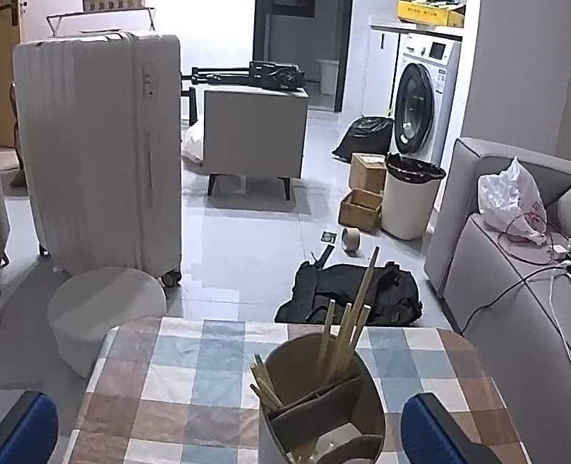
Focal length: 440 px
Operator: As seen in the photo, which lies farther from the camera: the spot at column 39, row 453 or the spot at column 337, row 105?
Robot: The spot at column 337, row 105.
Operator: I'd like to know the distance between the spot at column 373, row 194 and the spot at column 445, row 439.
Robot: 180.7 cm.
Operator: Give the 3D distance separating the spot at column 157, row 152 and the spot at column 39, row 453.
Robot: 100.4 cm.
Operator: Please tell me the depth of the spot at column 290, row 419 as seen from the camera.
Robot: 33.8 cm.
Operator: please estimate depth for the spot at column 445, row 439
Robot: 8.9 cm.
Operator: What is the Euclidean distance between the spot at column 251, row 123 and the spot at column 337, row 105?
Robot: 202.2 cm.
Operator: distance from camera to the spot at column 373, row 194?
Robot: 185.1 cm.
